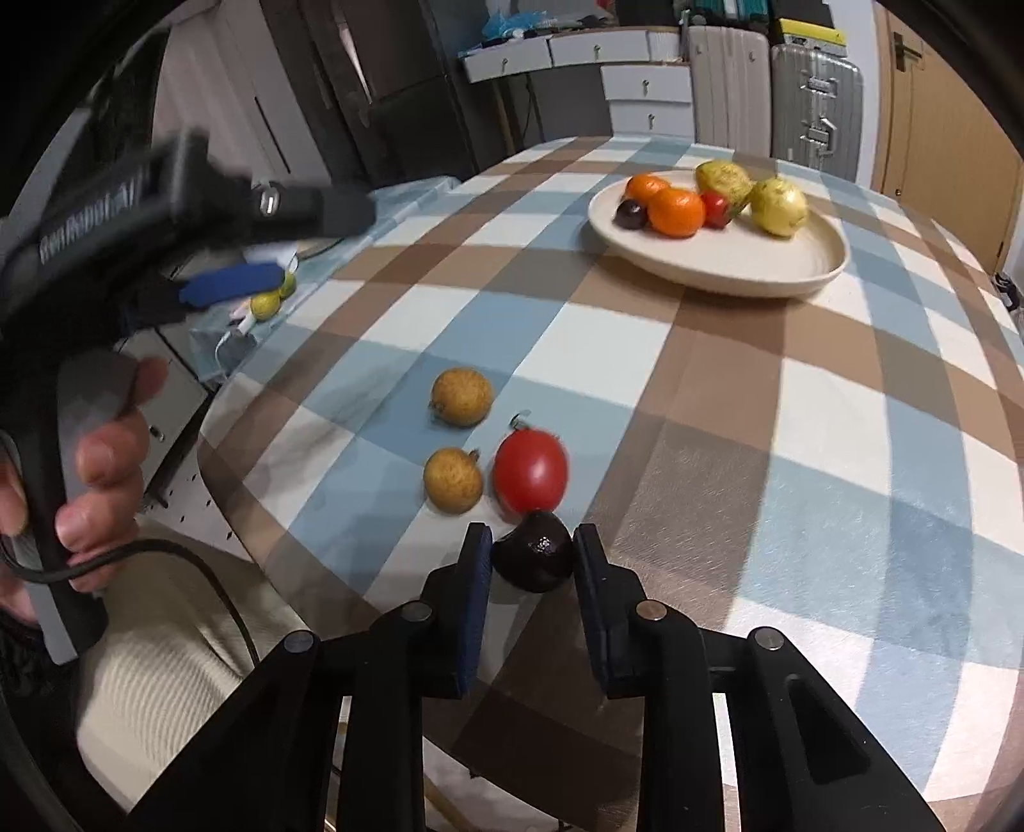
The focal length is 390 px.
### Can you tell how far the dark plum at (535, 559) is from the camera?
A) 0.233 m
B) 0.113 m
B

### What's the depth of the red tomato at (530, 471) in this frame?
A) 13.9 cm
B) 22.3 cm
A

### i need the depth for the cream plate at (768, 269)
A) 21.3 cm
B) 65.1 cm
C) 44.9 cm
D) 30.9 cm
A

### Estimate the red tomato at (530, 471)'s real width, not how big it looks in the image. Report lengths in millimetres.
30 mm

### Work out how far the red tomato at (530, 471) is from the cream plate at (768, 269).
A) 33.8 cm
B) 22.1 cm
B

